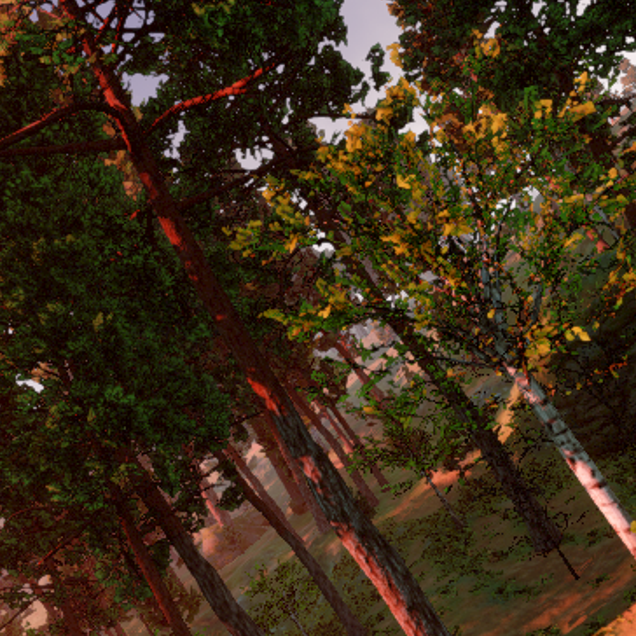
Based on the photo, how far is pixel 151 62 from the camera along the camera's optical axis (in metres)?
23.7

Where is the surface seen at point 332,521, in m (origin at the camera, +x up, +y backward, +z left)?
(-5.95, -15.58, -0.42)

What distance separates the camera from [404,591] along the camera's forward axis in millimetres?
15110

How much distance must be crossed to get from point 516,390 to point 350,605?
18.0 m

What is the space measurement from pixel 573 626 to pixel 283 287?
52.5ft

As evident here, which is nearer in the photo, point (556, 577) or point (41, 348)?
point (41, 348)

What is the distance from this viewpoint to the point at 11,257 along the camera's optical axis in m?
17.9

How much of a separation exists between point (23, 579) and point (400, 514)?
108ft

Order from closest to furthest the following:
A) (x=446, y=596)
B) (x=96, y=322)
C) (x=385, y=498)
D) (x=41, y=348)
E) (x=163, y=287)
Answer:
(x=96, y=322)
(x=41, y=348)
(x=163, y=287)
(x=446, y=596)
(x=385, y=498)

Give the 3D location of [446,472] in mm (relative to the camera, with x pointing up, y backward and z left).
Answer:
(-11540, -40022, -9388)

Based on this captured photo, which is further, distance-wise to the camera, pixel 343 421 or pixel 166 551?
pixel 343 421

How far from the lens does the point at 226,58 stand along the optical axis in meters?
20.4

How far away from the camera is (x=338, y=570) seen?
3490 cm

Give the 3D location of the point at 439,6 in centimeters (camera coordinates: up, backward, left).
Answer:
(1386, -2710, -547)

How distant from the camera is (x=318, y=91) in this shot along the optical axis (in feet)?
83.0

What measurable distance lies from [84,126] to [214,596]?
1787cm

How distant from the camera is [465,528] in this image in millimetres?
27969

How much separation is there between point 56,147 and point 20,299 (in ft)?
17.1

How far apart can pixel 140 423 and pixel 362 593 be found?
20.7 metres

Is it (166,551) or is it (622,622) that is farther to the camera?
(166,551)

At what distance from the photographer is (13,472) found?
1800 cm

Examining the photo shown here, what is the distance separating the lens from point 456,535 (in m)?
27.7

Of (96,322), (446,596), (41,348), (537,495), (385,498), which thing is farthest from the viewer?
(385,498)
